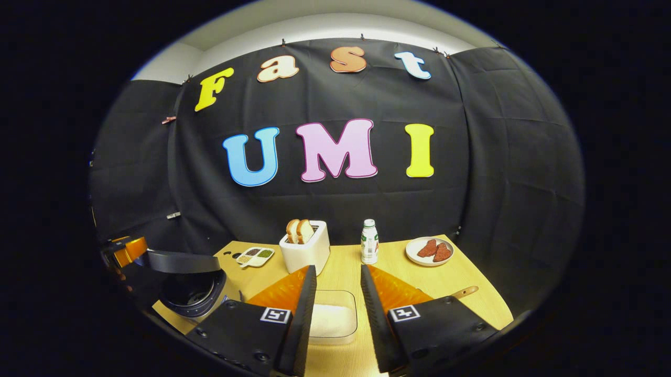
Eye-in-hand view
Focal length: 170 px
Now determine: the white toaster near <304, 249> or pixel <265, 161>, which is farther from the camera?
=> pixel <265, 161>
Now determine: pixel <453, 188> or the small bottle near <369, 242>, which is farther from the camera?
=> pixel <453, 188>
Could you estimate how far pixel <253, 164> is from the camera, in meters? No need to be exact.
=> approximately 0.74 m
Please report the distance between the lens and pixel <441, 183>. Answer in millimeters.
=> approximately 786 mm
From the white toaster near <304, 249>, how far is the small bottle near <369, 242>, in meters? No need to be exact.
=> approximately 0.23 m
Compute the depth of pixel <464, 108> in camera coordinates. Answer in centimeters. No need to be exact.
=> approximately 68 cm
